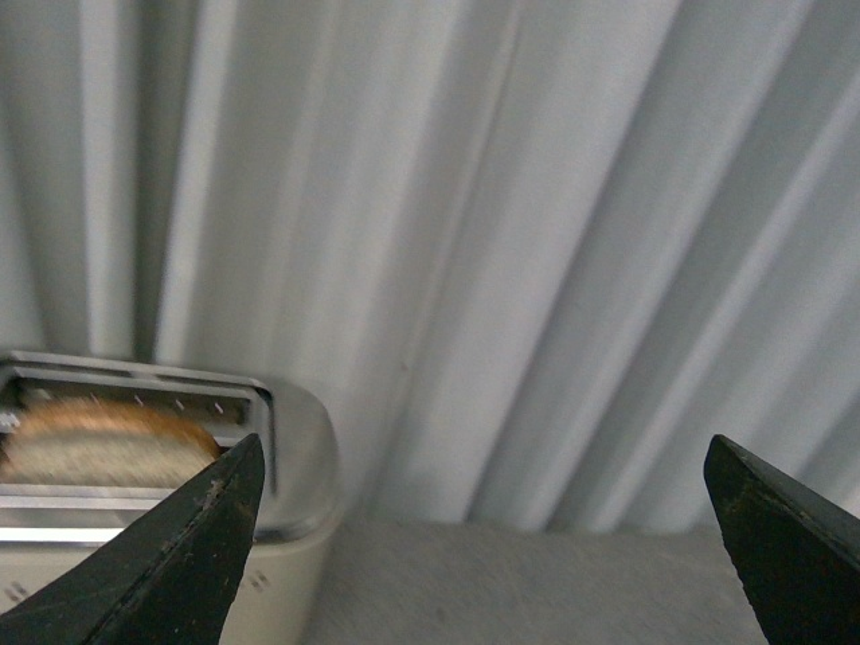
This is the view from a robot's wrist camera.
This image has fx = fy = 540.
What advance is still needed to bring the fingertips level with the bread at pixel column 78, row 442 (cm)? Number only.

14.2

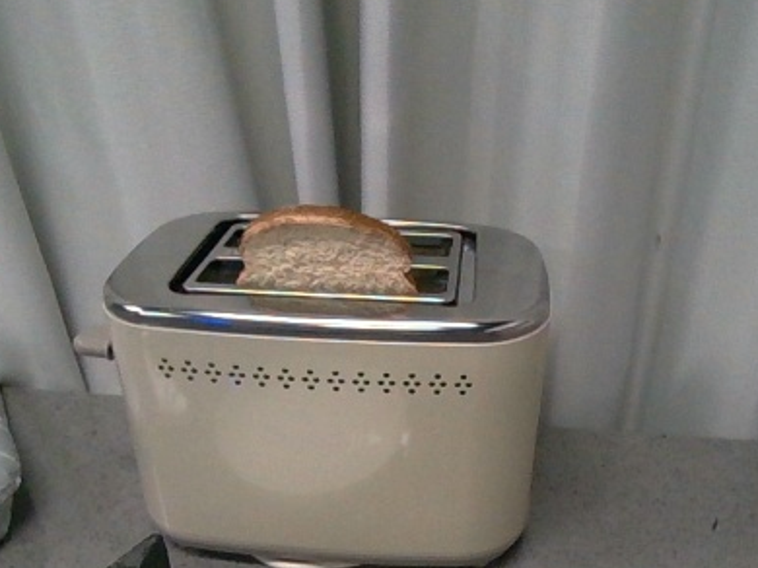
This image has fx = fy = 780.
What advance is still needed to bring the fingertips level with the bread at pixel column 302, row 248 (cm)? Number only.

31.2

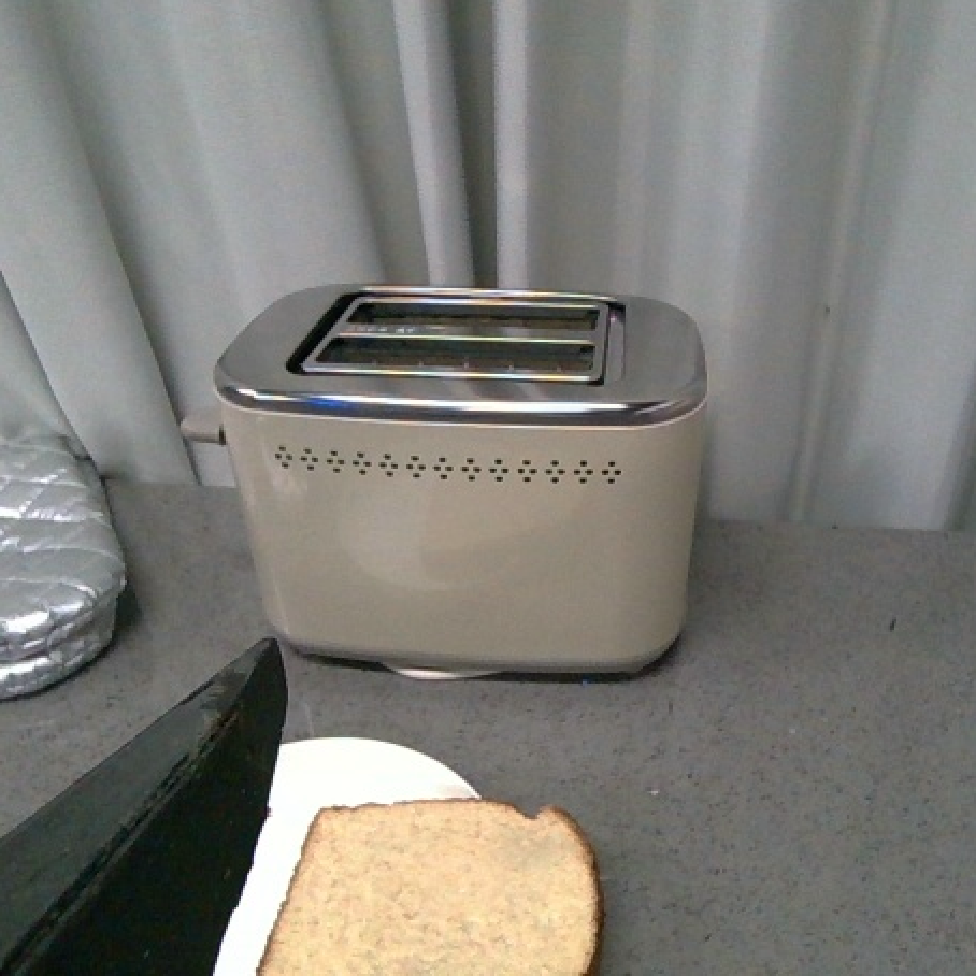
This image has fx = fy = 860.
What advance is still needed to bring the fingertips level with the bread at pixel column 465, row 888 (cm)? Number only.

13.9

